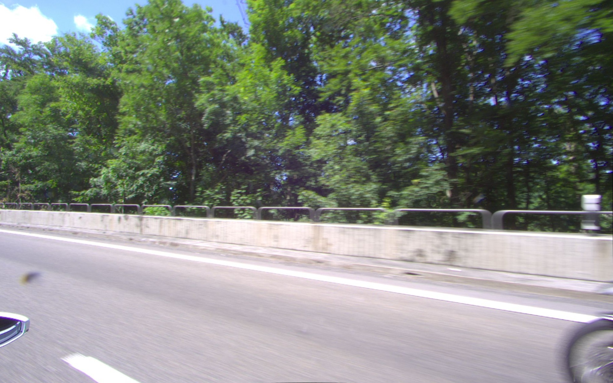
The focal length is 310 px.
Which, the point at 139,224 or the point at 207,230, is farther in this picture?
the point at 139,224

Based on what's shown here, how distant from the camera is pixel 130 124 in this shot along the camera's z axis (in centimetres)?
1535

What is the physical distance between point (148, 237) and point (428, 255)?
9.31 metres

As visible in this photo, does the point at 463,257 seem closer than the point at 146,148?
Yes

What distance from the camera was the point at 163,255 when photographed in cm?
831

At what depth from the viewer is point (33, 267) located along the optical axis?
6.97 m

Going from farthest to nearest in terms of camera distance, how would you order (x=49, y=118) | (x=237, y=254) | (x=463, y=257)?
(x=49, y=118), (x=237, y=254), (x=463, y=257)

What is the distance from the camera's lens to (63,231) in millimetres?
13846

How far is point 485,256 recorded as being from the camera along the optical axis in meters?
5.95

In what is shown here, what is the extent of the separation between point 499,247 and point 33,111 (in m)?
28.8

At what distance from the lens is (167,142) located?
20.6 meters

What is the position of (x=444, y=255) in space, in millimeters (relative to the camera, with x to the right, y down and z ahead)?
(2771, 1129, 6303)

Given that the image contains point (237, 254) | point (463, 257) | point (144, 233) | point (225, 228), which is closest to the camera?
point (463, 257)

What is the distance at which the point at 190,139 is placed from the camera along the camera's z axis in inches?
828

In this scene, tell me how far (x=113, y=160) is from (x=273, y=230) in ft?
71.9

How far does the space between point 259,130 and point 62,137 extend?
16198 millimetres

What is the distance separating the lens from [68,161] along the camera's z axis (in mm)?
23098

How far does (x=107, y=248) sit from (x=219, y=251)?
377 cm

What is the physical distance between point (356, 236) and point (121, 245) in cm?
771

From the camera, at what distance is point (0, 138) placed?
32577mm

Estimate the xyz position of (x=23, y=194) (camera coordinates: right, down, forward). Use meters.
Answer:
(-24.54, -0.24, 27.13)

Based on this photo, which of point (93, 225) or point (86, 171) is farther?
point (86, 171)

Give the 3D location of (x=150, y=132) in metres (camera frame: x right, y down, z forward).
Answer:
(-8.77, -3.49, 17.59)
